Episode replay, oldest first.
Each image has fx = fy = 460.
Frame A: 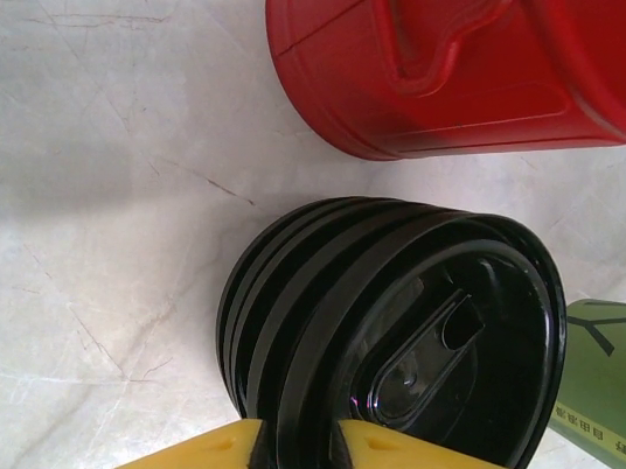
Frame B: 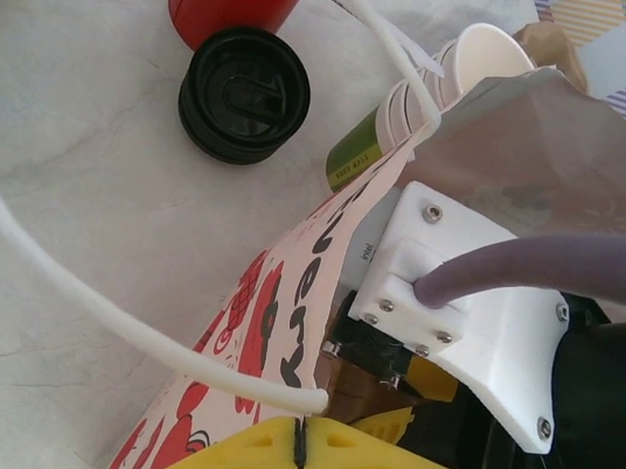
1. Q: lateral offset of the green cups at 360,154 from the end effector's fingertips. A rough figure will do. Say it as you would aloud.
right five centimetres
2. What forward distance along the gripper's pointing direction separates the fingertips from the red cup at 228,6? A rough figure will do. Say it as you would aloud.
thirty-one centimetres
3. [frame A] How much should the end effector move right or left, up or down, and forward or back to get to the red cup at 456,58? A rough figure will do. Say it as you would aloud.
right three centimetres; up seven centimetres; forward two centimetres
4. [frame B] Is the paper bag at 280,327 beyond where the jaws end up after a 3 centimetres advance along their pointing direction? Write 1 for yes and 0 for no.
1
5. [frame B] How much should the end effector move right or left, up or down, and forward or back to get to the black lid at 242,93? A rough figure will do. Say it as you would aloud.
left four centimetres; up four centimetres; forward thirty centimetres
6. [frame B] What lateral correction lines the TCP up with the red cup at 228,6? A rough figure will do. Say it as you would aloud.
left five centimetres
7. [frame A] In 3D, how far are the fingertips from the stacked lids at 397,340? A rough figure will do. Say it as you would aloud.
four centimetres
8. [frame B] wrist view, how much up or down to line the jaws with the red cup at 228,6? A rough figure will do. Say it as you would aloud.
up ten centimetres
